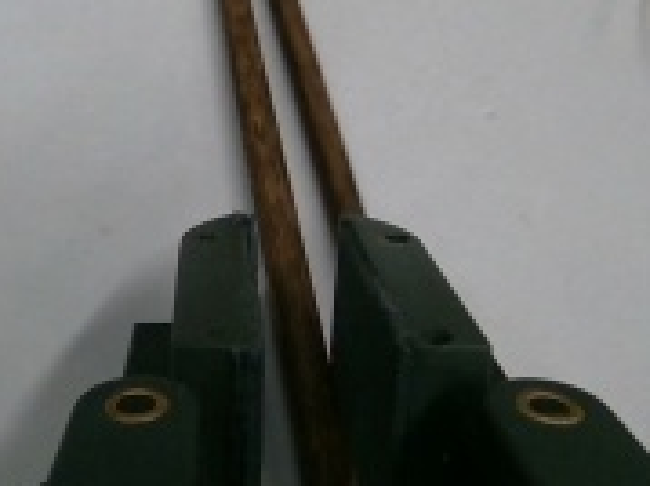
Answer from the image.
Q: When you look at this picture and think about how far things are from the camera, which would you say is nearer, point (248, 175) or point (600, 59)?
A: Point (248, 175).
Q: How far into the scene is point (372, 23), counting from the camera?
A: 6.0 inches.
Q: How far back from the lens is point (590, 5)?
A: 6.7 inches.
